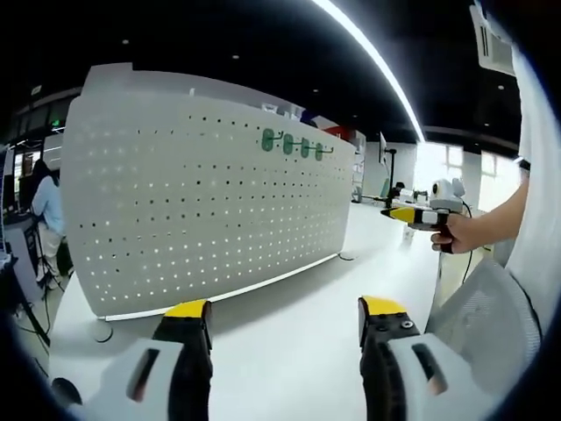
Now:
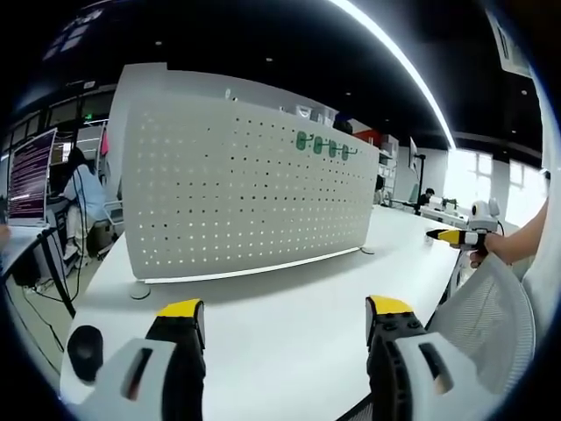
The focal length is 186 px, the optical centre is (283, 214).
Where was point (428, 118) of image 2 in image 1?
[397, 113]
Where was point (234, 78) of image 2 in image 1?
[200, 77]
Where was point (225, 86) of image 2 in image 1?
[190, 85]
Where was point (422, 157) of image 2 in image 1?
[393, 151]
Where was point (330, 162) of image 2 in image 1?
[302, 164]
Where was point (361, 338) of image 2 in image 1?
[356, 367]
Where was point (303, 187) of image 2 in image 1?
[272, 195]
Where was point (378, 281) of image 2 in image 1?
[362, 288]
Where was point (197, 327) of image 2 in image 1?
on the gripper
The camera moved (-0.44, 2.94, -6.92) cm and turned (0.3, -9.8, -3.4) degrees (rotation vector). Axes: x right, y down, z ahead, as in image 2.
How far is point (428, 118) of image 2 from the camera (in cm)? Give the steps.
Match in image 1: (397, 113)
Lens distortion: too large to triangulate
Depth by eye ≈ 287.4 cm
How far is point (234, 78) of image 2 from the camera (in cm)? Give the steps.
Match in image 1: (200, 77)
Lens distortion: too large to triangulate
Depth by eye ≈ 233.5 cm
